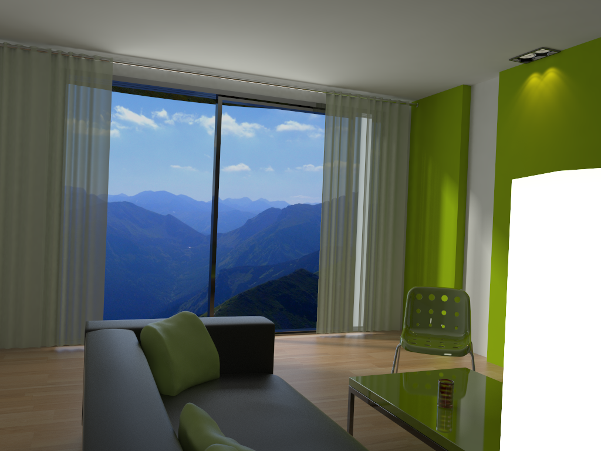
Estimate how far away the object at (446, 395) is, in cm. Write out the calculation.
Edges: (445, 378), (444, 408)
Real size ~ 14.1 cm
Size in pixels = sqrt((445 - 444)**2 + (408 - 378)**2) = 30 px
Focal length ~ 520 px
Depth = focal length * real size / size in pixels = 520 * 14.1 / 30 = 244.4 cm
